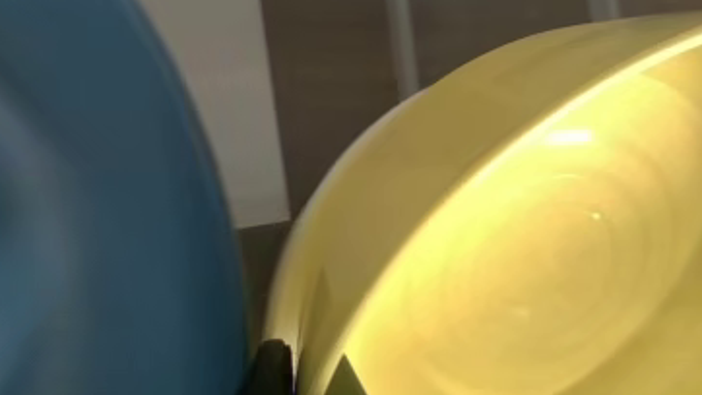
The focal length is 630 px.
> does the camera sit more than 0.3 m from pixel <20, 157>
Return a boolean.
False
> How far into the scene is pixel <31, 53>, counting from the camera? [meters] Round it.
~0.11 m.
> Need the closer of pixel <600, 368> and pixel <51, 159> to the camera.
Pixel <51, 159>.
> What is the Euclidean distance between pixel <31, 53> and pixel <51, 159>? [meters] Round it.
~0.02 m.
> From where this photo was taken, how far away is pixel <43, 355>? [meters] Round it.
~0.12 m.
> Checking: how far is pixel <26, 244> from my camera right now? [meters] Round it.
~0.12 m.
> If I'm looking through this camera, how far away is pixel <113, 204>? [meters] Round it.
~0.11 m.
